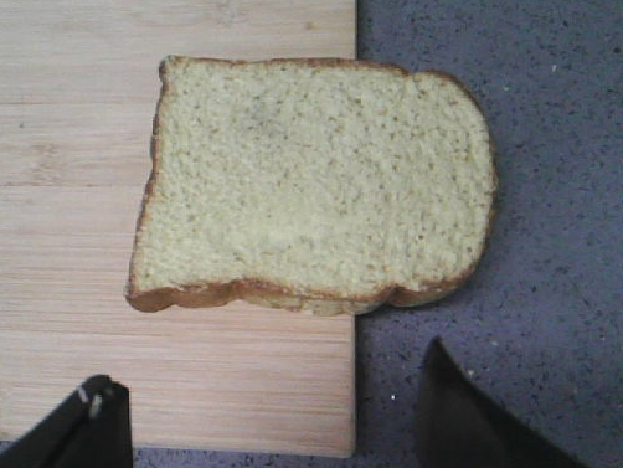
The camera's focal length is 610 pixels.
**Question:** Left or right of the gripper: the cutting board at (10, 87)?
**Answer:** left

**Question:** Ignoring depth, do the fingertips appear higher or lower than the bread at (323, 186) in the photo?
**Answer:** lower

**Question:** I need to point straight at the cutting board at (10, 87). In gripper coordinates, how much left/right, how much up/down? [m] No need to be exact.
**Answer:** left by 0.13 meters / up by 0.04 meters

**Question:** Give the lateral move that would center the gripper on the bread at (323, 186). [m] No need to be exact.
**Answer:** right by 0.02 meters

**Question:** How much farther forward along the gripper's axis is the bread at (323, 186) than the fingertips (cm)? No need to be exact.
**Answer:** 14 centimeters

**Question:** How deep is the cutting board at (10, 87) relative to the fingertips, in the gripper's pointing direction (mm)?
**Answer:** 212 millimeters

